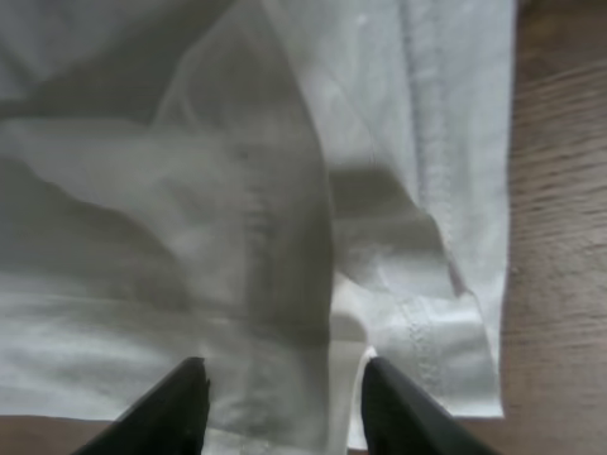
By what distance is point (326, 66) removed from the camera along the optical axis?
0.09 m

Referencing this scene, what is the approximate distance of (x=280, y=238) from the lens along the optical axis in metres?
0.12

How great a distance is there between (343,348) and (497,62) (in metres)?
0.09

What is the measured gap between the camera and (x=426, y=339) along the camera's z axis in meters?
0.12

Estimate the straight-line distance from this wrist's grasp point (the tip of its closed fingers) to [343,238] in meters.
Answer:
0.04

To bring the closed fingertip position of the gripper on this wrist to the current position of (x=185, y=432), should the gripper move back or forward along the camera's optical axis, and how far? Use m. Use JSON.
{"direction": "back", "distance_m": 0.021}

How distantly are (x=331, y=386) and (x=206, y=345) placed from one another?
4.6cm

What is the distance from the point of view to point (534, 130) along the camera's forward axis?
9.0cm

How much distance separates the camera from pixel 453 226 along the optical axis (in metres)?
0.10

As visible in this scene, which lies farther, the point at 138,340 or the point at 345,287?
the point at 138,340

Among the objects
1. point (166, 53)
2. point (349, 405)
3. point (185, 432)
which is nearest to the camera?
point (185, 432)

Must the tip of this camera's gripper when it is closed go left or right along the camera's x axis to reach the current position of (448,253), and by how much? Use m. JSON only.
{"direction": "right", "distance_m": 0.042}

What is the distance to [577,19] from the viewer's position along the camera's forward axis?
3.11 inches

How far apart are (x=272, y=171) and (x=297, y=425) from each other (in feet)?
0.32

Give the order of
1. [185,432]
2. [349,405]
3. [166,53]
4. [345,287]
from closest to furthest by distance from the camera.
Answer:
[185,432] → [166,53] → [345,287] → [349,405]

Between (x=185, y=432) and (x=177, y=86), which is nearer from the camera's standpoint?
(x=185, y=432)

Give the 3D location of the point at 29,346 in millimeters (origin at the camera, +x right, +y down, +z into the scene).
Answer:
(-116, 51, 168)

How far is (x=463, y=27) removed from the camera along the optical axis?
0.08 meters

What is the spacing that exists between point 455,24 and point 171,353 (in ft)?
0.45

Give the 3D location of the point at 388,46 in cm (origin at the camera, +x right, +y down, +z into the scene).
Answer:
(1.8, -3.8, 8.6)

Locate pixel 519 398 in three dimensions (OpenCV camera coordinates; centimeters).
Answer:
(6.7, 5.3, 13.0)

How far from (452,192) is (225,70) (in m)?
0.06

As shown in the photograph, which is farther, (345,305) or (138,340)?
(138,340)

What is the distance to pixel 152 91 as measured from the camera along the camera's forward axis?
0.10 meters

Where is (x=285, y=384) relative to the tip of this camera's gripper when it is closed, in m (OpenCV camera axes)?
(-0.002, 0.020, 0.048)

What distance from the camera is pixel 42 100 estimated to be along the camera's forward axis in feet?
0.36

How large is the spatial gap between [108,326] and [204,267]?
54 millimetres
